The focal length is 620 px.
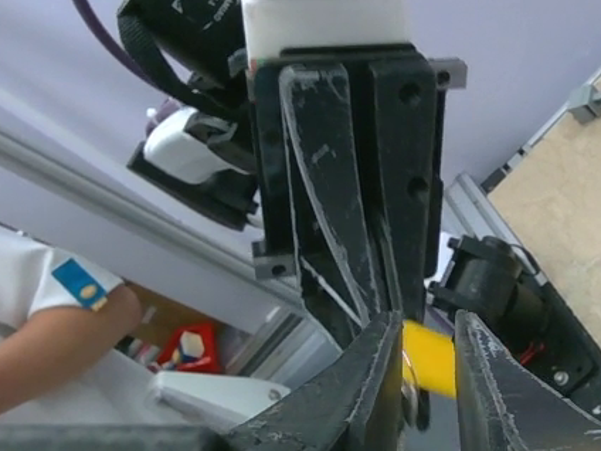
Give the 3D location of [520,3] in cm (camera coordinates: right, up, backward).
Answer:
(27.3, 27.8, -73.7)

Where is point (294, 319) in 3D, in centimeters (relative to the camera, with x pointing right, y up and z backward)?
(-0.7, -16.6, -110.5)

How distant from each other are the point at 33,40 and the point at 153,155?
0.318m

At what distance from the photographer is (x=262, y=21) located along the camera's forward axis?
0.706 feet

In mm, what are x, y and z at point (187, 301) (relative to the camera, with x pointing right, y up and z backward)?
(-190, -134, -1138)

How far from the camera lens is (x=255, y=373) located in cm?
107.4

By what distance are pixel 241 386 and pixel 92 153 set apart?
36.7 centimetres

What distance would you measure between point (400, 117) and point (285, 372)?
0.838 m

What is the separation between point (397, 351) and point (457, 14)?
68.6 cm

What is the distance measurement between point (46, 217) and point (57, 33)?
25.9cm

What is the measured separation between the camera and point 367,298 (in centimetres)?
20.4

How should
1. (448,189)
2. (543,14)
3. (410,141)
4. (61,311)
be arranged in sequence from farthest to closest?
(448,189) → (61,311) → (543,14) → (410,141)

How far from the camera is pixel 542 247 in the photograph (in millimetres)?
686

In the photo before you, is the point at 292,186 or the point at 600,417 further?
the point at 600,417

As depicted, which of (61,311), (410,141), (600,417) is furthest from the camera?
(61,311)

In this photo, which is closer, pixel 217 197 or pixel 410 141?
pixel 410 141

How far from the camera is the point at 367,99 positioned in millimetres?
211

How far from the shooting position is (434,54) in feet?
2.510

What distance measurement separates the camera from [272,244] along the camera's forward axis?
0.260 metres

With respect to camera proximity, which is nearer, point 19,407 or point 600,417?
point 600,417

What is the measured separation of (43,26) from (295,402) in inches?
29.92

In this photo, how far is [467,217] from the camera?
0.821 m

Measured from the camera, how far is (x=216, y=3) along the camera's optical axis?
11.07 inches
